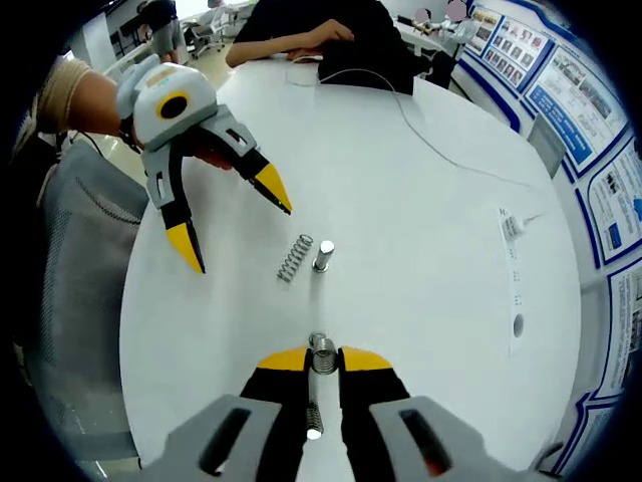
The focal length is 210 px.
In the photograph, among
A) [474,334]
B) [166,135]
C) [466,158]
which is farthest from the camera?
[466,158]

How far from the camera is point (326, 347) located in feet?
0.387

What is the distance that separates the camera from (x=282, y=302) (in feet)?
0.675

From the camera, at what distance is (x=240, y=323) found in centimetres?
19.3

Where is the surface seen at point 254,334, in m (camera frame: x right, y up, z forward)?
(-0.070, -0.086, 0.191)

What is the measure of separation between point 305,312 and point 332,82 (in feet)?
1.470

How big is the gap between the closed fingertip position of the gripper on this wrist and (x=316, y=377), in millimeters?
90

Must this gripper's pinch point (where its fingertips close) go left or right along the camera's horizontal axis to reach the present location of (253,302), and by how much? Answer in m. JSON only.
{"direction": "left", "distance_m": 0.077}

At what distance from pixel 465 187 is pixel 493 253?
0.122m

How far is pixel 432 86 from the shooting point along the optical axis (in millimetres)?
442

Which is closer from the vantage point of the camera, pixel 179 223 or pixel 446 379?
pixel 179 223

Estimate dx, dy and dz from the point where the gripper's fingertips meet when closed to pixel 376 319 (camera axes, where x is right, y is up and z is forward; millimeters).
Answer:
(51, -14, 86)

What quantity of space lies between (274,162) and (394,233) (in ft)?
0.595

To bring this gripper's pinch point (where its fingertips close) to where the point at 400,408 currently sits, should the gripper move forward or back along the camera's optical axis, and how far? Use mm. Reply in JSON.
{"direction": "back", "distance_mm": 76}

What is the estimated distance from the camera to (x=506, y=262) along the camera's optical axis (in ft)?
0.857

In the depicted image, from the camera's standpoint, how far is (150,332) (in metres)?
0.170

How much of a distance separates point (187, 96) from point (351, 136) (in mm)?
250

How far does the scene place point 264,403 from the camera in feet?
0.174

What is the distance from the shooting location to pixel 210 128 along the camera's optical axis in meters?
0.152

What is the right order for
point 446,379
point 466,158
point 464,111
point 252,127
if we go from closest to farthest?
point 446,379, point 252,127, point 466,158, point 464,111

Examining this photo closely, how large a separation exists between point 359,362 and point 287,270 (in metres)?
0.146

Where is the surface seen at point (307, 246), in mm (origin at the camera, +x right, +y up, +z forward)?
(-19, 2, 228)

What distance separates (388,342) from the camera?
0.669ft

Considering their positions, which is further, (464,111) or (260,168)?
(464,111)

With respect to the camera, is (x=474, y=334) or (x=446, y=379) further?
(x=474, y=334)

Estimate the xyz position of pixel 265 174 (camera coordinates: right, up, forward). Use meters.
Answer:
(-0.053, 0.066, 0.175)

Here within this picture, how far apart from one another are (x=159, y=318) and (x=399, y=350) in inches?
10.75
